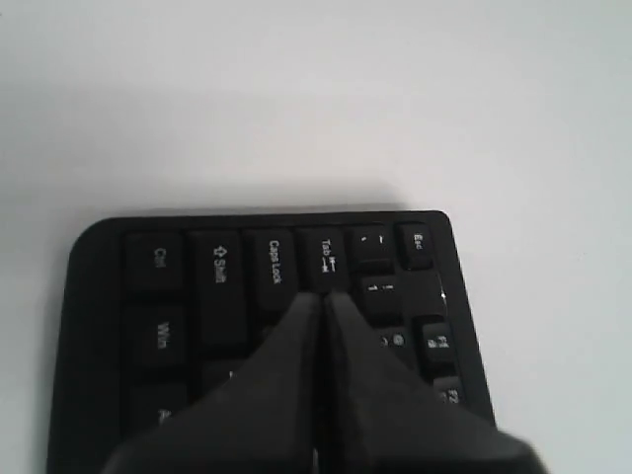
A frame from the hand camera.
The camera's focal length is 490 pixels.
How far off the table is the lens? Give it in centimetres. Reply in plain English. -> The camera is at 17.3 cm.
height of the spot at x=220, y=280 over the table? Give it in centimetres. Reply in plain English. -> It's 1.7 cm up.
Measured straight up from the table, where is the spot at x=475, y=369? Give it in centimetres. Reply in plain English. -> Its height is 2.0 cm.
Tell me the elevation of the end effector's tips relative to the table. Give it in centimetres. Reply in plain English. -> I'd estimate 5.7 cm.
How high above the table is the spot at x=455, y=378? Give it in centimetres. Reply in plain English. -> It's 2.1 cm up.
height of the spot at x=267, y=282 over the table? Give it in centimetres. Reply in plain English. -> Its height is 1.8 cm.
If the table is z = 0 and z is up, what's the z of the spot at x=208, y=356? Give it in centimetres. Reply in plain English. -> Its height is 1.6 cm.
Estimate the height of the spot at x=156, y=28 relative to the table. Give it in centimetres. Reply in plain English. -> Its height is 0.0 cm.
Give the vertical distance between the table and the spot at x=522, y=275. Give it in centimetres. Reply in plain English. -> Its height is 0.0 cm.
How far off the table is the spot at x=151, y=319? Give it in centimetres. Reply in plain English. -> Its height is 1.5 cm.
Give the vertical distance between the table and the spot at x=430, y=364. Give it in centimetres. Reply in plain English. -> Its height is 2.1 cm.
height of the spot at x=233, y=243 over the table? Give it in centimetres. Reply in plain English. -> Its height is 1.7 cm.
